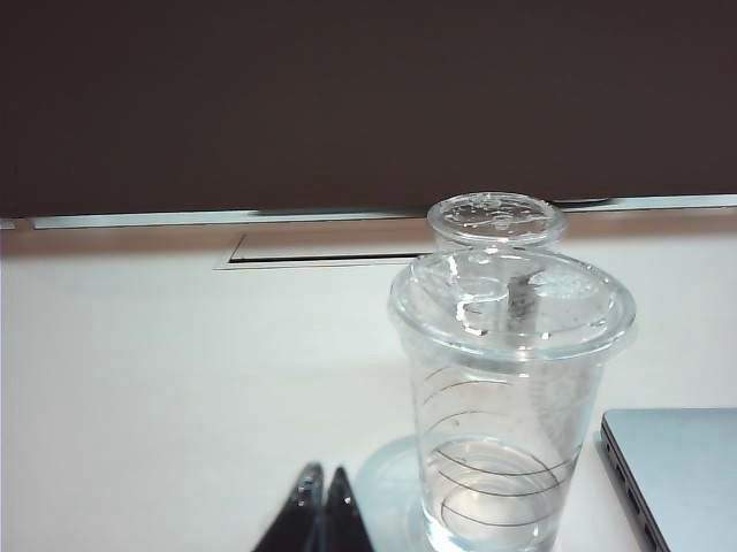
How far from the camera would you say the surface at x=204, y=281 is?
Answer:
22.4 inches.
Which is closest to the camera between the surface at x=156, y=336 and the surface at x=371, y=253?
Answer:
The surface at x=156, y=336.
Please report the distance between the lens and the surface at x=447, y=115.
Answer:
25.7 inches.
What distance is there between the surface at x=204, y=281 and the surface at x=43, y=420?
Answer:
8.9 inches.
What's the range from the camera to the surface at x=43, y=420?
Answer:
14.6 inches.
